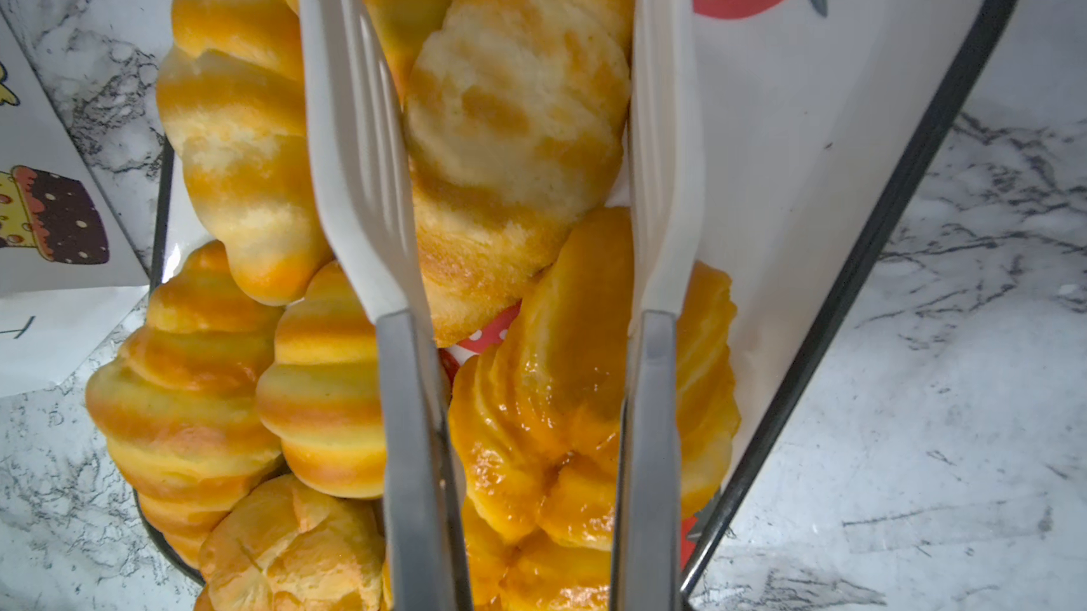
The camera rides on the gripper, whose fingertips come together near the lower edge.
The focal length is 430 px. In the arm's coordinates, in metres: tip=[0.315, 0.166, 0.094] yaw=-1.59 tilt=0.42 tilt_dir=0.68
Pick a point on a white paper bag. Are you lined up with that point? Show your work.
White paper bag: pixel (51, 278)
Where the gripper would land: (579, 500)
Offset right in the image ≈ -0.232 m
Offset up in the image ≈ 0.066 m
Image right, in the arm's axes = (cos(yaw), sin(yaw)) = (cos(-1.59), sin(-1.59)) = (-0.019, -1.000)
Image up, in the arm's axes = (-sin(yaw), cos(yaw)) = (1.000, -0.019)
Move = offset right × image right + offset up × image up = -0.232 × (-0.019, -1.000) + 0.066 × (1.000, -0.019) = (0.070, 0.231) m
New position = tip + move = (0.315, 0.166) + (0.070, 0.231) = (0.385, 0.397) m
Distance to move = √(0.070² + 0.231²) = 0.241 m
Lined up (within 0.02 m)? 0.241 ≥ 0.02, so no
